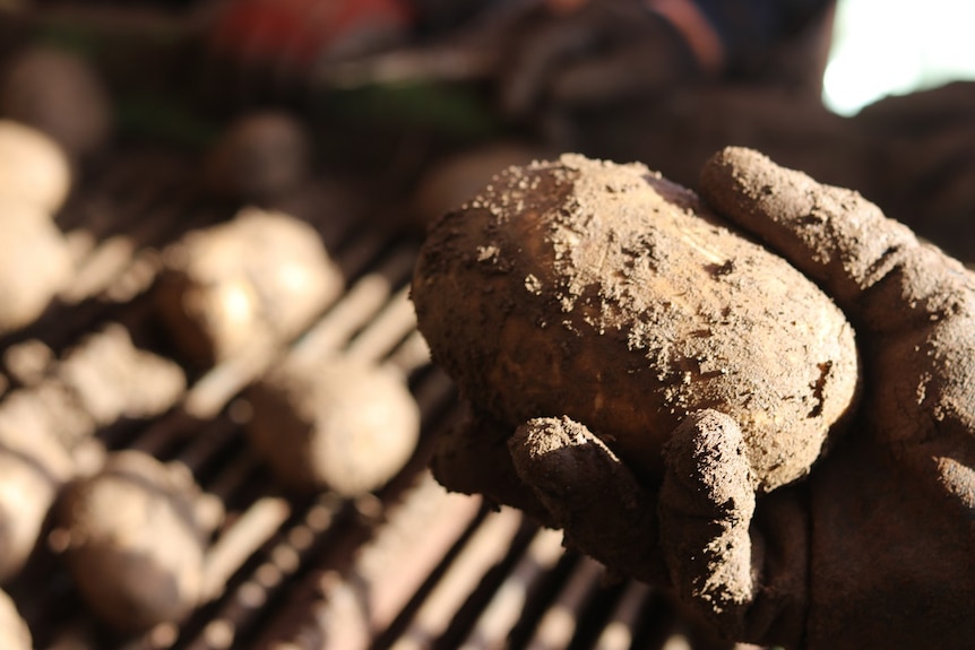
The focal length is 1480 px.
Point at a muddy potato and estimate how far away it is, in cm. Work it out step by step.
Position in the image: (632, 318)
Opposite edges: (425, 247), (853, 392)
Size in pixels = sqrt((853 - 425)**2 + (392 - 247)**2) = 452 px
Physical size ~ 11.0 cm
Distance from the camera = focal length * physical size / size in pixels = 1480 * 11.0 / 452 = 36.0 cm
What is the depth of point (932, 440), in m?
0.355
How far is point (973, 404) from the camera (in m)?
0.352
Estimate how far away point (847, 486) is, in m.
0.367
